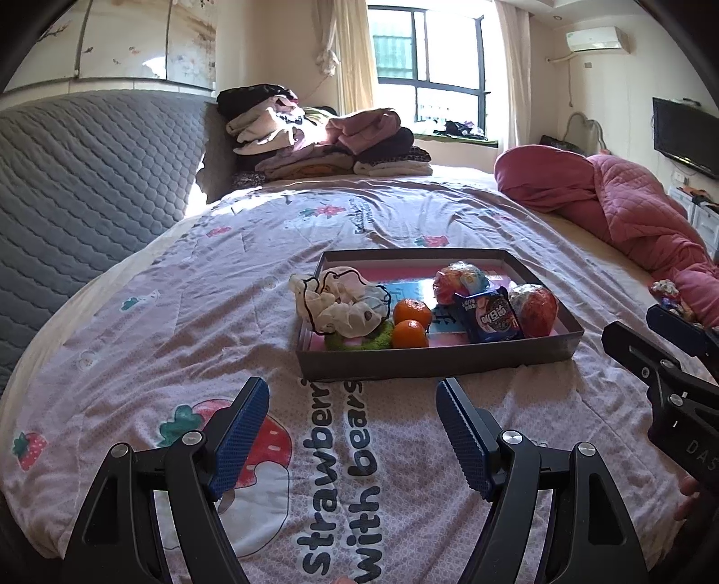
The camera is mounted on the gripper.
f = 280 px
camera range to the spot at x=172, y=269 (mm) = 440
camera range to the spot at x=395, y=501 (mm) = 152
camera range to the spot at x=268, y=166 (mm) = 1201
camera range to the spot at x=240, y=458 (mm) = 80
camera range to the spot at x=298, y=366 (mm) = 262
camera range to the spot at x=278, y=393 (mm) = 235
